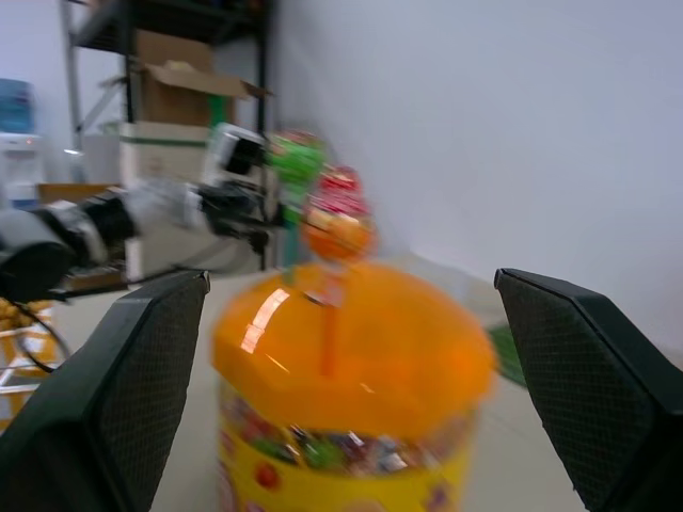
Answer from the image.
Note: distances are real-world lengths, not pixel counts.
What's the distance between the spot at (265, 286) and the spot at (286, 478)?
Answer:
9.4 cm
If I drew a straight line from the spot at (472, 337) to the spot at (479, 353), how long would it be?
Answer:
0.8 cm
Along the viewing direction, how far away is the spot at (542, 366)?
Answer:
8.2 cm
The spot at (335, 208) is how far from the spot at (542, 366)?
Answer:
8.8 cm
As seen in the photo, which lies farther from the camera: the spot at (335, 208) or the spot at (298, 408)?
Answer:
The spot at (298, 408)
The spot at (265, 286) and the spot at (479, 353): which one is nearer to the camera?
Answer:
The spot at (479, 353)
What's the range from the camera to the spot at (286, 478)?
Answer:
18.8 cm
